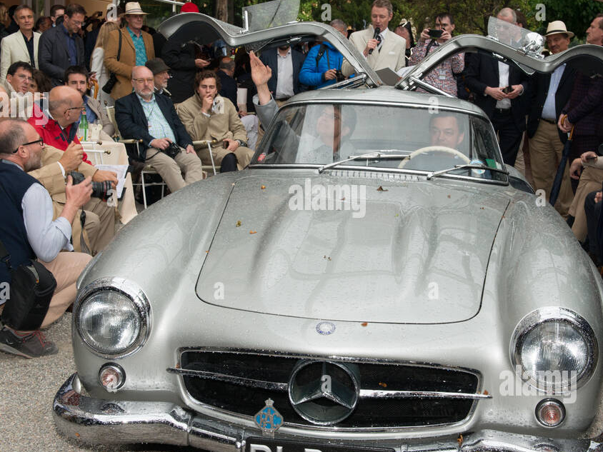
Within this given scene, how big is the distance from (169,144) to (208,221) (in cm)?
456

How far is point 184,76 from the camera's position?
10217mm

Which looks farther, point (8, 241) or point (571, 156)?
point (571, 156)

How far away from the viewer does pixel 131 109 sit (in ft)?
26.8

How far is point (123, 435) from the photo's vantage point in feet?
10.1

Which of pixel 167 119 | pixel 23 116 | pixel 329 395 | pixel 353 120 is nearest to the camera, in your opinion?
pixel 329 395

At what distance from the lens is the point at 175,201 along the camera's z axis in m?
4.01

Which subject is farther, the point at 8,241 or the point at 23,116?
the point at 23,116

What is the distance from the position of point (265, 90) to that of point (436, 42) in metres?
2.49

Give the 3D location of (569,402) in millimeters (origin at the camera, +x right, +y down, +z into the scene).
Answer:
(982, 648, 2871)

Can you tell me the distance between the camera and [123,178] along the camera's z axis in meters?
6.83

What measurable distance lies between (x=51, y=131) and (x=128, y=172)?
946 millimetres

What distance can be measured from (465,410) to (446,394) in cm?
13

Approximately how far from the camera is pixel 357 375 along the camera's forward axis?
2924mm

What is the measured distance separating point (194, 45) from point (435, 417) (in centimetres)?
826

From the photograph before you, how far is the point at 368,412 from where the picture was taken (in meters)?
3.00

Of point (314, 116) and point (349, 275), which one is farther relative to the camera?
point (314, 116)

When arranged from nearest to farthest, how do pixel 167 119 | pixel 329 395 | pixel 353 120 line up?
1. pixel 329 395
2. pixel 353 120
3. pixel 167 119

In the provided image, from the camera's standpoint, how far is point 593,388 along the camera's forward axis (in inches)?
114

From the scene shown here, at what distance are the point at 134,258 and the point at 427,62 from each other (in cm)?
238

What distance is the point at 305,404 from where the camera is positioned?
2.99m

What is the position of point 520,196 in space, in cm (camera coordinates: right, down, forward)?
(117, -16, 420)

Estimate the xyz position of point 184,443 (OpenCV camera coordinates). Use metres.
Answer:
(-0.44, 0.82, 3.00)
